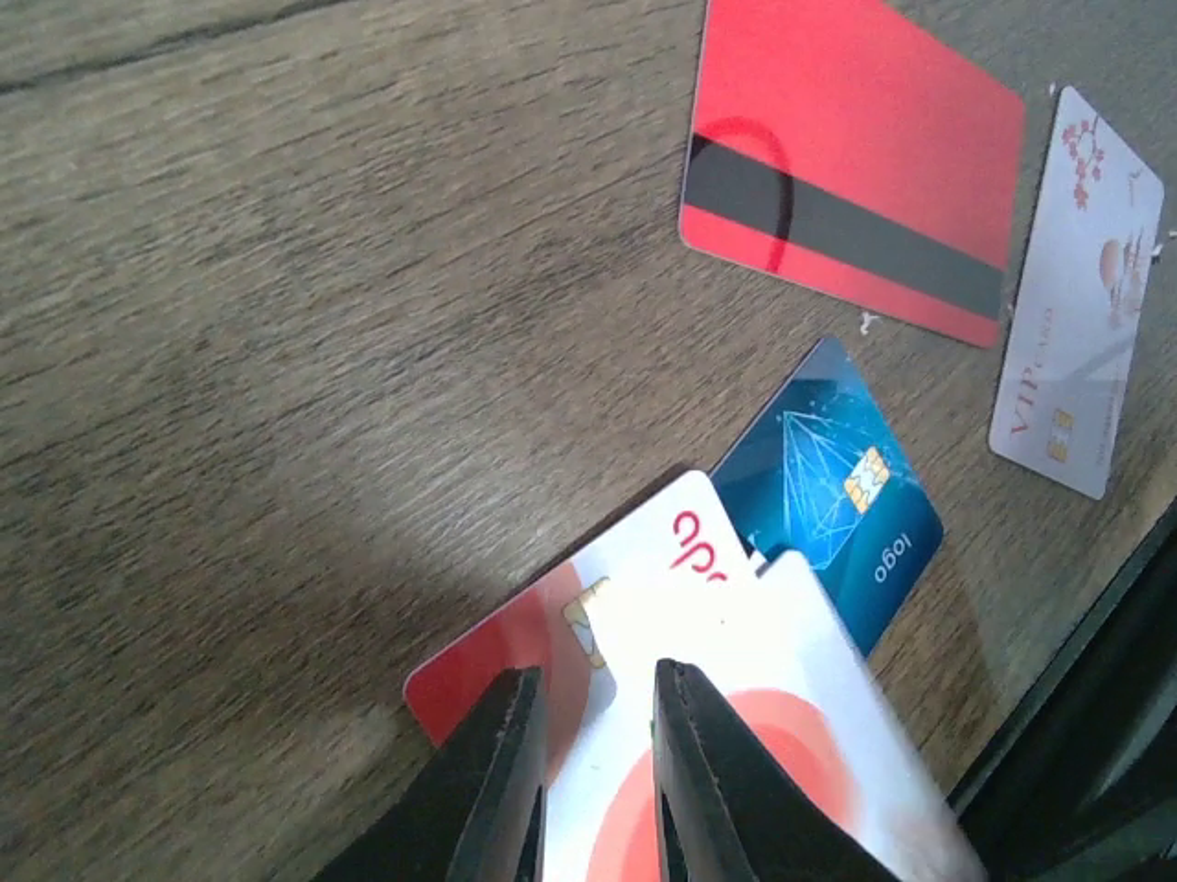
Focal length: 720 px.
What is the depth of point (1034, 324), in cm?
16.0
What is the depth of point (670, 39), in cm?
10.6
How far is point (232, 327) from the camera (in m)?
0.079
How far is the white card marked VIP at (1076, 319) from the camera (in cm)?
17.8
